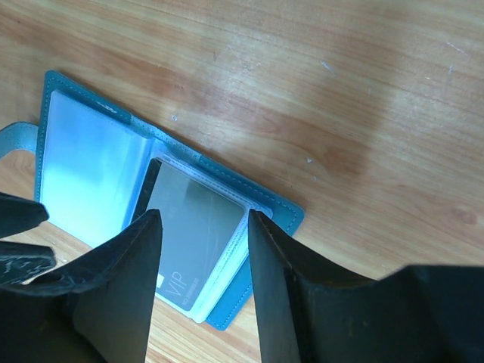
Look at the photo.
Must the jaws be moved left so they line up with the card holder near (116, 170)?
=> yes
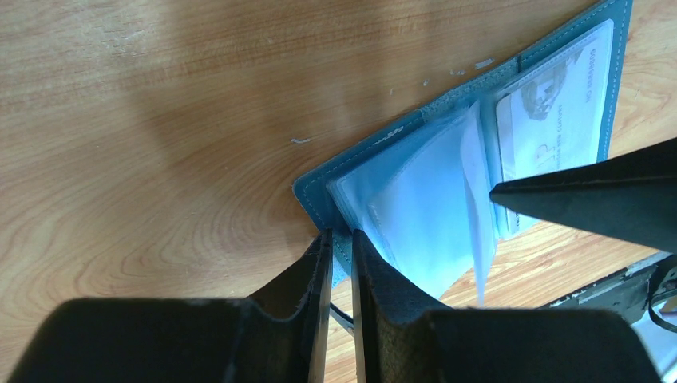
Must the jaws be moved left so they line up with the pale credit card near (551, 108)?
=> no
